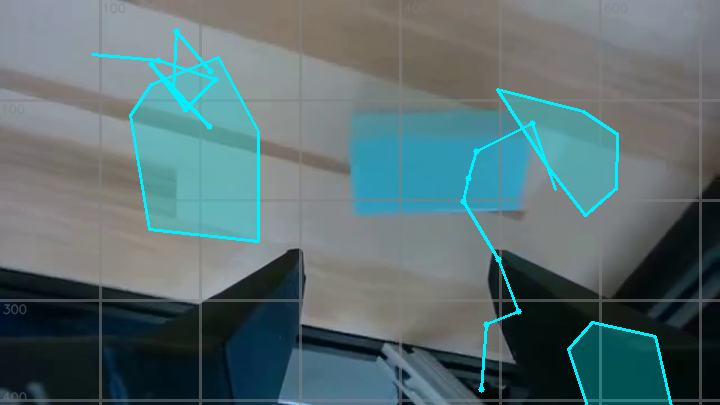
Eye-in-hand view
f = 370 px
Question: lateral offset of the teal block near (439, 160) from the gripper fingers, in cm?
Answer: In the left-right direction, the teal block near (439, 160) is displaced from the claw by 1.3cm to the right.

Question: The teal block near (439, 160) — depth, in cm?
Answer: The teal block near (439, 160) has a depth from the camera of 11.5cm.

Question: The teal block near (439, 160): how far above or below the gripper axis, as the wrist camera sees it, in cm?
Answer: The TCP, moving up or down in the tool frame to center on the teal block near (439, 160), needs to go 2.8cm up.

